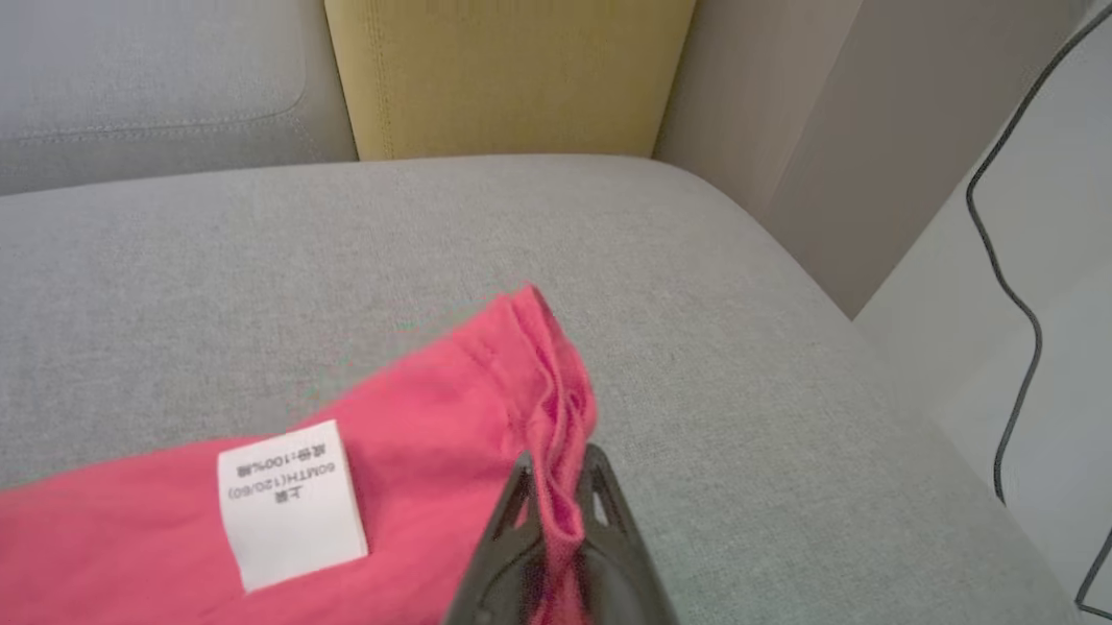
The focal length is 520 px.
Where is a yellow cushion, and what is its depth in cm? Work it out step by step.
Location: (499, 75)
Edges: (342, 79), (672, 79)
Span in pixels = 672 - 342 = 330 px
Actual span ≈ 29.2 cm
Depth = focal length × actual span / span in pixels = 520 × 29.2 / 330 = 46.0 cm
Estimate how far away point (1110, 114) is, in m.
0.37
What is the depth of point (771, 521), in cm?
21.3
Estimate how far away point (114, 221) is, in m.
0.28
